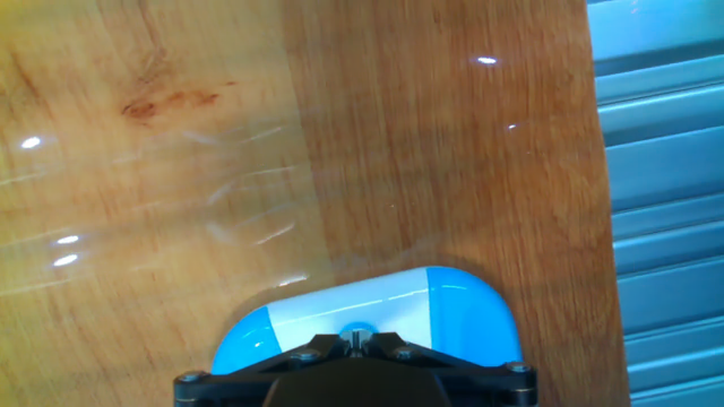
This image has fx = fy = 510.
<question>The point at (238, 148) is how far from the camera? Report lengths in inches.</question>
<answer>Roughly 10.8 in.</answer>
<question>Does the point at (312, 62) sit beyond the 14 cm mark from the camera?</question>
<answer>Yes</answer>
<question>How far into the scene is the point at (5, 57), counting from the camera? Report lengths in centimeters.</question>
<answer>26.1 cm, roughly.</answer>
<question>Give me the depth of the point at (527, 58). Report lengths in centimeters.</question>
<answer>Somewhere near 27.5 cm.</answer>
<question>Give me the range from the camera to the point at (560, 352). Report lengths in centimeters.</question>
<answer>Close to 30.3 cm.</answer>
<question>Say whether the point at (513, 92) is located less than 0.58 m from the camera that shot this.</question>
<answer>Yes</answer>
